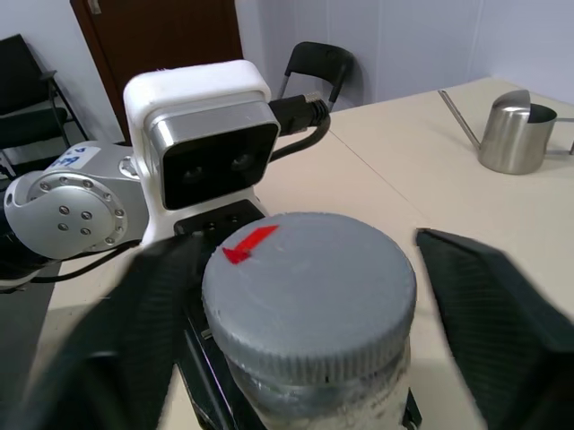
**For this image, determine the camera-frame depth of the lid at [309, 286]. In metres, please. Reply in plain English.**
The range from the camera to the lid at [309, 286] is 0.074 metres.

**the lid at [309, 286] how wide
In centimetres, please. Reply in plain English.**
To grasp the lid at [309, 286], the gripper must open about 4.3 centimetres.

